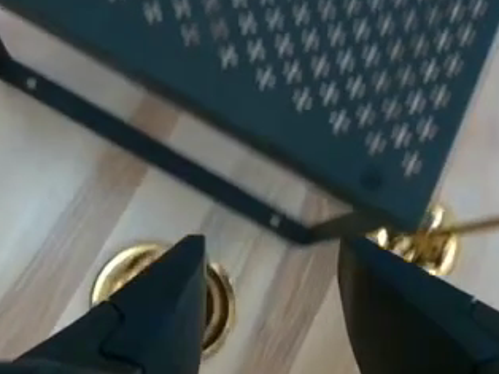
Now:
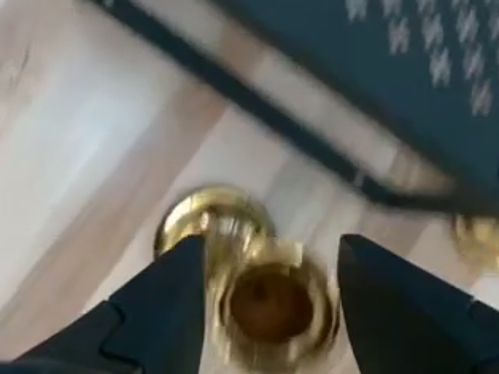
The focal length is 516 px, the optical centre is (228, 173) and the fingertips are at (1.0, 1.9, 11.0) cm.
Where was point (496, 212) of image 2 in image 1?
[383, 224]
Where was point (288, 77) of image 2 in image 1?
[202, 136]
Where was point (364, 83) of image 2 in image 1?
[242, 117]
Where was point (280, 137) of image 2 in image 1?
[200, 193]
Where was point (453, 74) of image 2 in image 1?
[314, 103]
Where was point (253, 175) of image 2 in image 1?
[179, 229]
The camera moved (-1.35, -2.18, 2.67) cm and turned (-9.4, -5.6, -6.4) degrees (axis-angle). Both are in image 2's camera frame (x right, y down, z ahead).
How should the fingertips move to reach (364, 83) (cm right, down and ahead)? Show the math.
Same point in image 1: (242, 117)
Lens distortion: small
Corrected for the turn = (242, 117) rotated by (9.4, 5.6, 6.4) degrees = (305, 33)
Parallax in x = 305 − 364 = -59 px
Pixels from centre = 305 − 228 = 77 px
Depth = (focal length × move right − pixels from centre × move ahead) ÷ parallax = (516 × (-1.35) − 77 × 2.67) ÷ (-59) = (-696.6 − 205.59) ÷ (-59) = -902.19 ÷ (-59) = 15.3 cm
Right of the camera = (x − centre x) × depth ÷ focal length = (364 − 228) × 15.3 ÷ 516 = 4.0 cm
Down from the camera = (y − centre y) × depth ÷ focal length = (83 − 173) × 15.3 ÷ 516 = -2.7 cm
From the fingertips = (right, down, depth) − fingertips = (4.0, -2.7, 15.3) − (1.0, 1.9, 11.0) = (3.0, -4.6, 4.3) cm
If I closed now, would that point be between the fingertips? no
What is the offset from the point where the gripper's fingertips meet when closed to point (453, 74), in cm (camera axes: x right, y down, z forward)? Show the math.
Same point in image 1: (314, 103)
Lens distortion: small
Corrected for the turn = (314, 103) rotated by (9.4, 5.6, 6.4) degrees = (384, 25)
Parallax in x = 384 − 453 = -69 px
Pixels from centre = 384 − 228 = 156 px
Depth = (focal length × move right − pixels from centre × move ahead) ÷ parallax = (516 × (-1.35) − 156 × 2.67) ÷ (-69) = (-696.6 − 416.52) ÷ (-69) = -1113.12 ÷ (-69) = 16.1 cm
Right of the camera = (x − centre x) × depth ÷ focal length = (453 − 228) × 16.1 ÷ 516 = 7.0 cm
Down from the camera = (y − centre y) × depth ÷ focal length = (74 − 173) × 16.1 ÷ 516 = -3.1 cm
From the fingertips = (right, down, depth) − fingertips = (7.0, -3.1, 16.1) − (1.0, 1.9, 11.0) = (6.0, -5.0, 5.1) cm
If I closed now, would that point be between the fingertips? no
